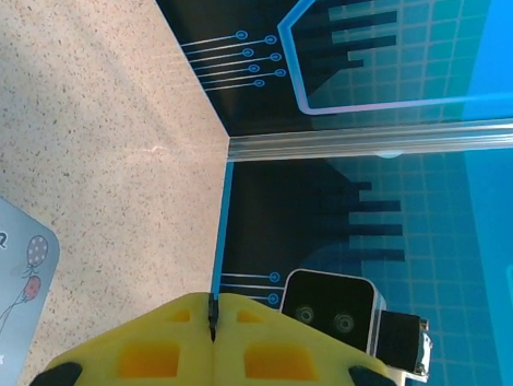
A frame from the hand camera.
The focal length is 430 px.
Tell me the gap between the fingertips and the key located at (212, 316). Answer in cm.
1.6 centimeters
